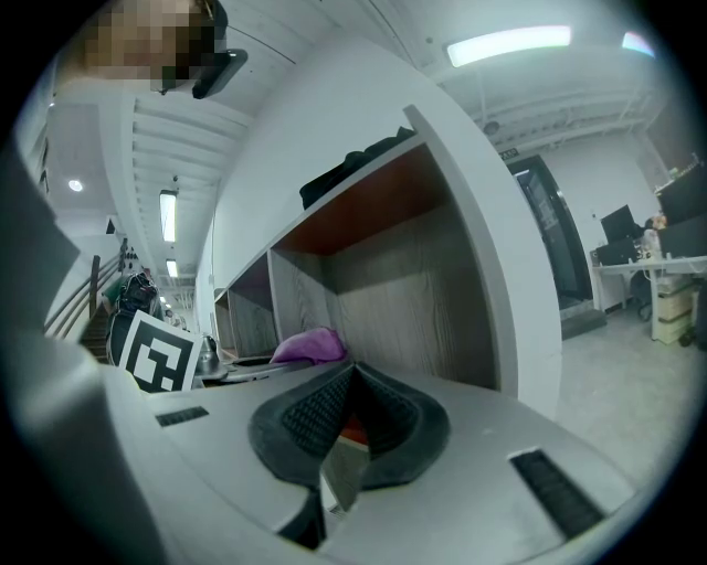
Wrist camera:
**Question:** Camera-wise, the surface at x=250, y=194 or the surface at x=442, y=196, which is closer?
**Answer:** surface at x=442, y=196

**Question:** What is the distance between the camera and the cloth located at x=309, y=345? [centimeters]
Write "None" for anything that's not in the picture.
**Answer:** 19.5

